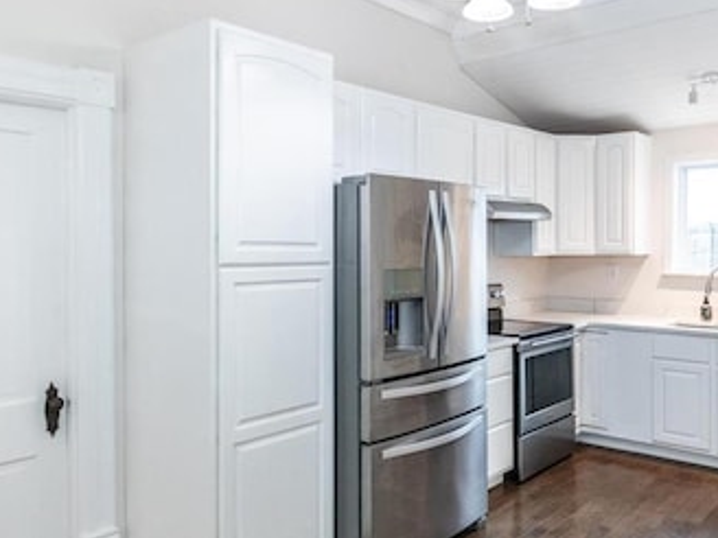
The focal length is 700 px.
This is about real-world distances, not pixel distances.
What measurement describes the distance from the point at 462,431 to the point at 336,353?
847mm

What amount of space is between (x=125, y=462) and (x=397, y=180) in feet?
5.61

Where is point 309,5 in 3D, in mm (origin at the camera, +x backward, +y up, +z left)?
(-3908, 1441, 259)

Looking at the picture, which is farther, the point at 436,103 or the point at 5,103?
the point at 436,103

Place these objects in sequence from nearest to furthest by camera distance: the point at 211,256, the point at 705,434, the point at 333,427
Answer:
1. the point at 211,256
2. the point at 333,427
3. the point at 705,434

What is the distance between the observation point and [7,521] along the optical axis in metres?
2.84

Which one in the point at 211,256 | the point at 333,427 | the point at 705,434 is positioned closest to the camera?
the point at 211,256

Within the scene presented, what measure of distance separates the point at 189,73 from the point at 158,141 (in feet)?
1.05

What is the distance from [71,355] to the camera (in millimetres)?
2982

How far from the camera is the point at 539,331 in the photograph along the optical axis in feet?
15.1

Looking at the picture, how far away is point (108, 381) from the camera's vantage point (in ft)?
9.94

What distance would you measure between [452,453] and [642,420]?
2.01m

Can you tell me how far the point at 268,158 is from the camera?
285 centimetres

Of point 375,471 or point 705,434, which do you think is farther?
point 705,434

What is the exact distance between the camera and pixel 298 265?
9.77ft

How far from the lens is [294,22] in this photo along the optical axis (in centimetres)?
382

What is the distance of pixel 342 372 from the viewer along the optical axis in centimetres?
319

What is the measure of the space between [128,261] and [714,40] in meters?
3.47

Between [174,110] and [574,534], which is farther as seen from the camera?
[574,534]

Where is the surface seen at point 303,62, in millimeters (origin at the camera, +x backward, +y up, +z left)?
(-2980, 862, 225)

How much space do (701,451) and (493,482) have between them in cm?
150

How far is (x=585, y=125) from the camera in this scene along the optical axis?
5.63 metres

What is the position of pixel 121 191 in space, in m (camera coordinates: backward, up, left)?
(-3.08, 0.33, 1.00)
